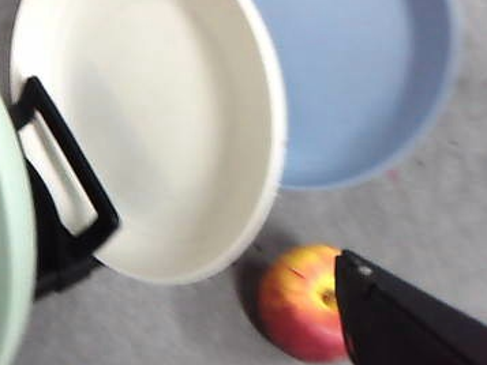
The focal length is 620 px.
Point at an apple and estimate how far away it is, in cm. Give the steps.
Location: (299, 318)
Edges: (297, 247), (303, 360)
Span in pixels = √((303 - 297)² + (360 - 247)²) = 113 px
Physical span ≈ 7.3 cm
Depth = focal length · physical span / span in pixels = 620 · 7.3 / 113 = 40.1 cm
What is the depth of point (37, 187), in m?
0.399
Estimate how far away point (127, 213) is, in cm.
38.3
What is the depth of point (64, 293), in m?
0.396
